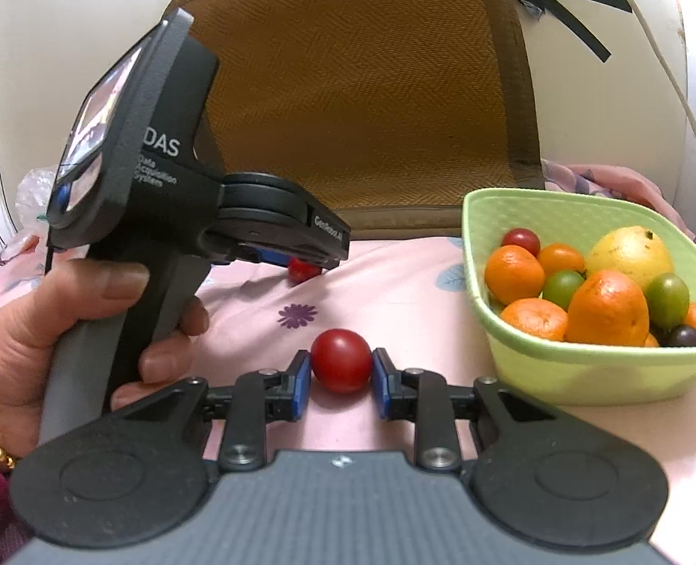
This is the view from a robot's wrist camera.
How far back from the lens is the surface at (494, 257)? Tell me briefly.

Along the camera's viewing axis, the surface at (494, 257) is 0.181 metres out.

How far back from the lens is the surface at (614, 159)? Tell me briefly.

Along the camera's viewing axis, the surface at (614, 159) is 0.285 metres out.

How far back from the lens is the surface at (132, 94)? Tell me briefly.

Along the camera's viewing axis, the surface at (132, 94) is 0.075 metres out.

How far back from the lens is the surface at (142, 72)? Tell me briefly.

Along the camera's viewing axis, the surface at (142, 72) is 0.076 metres out.

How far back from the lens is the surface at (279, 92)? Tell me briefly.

Along the camera's viewing axis, the surface at (279, 92) is 0.304 metres out.

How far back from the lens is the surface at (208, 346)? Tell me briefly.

Along the camera's viewing axis, the surface at (208, 346) is 0.192 metres out.

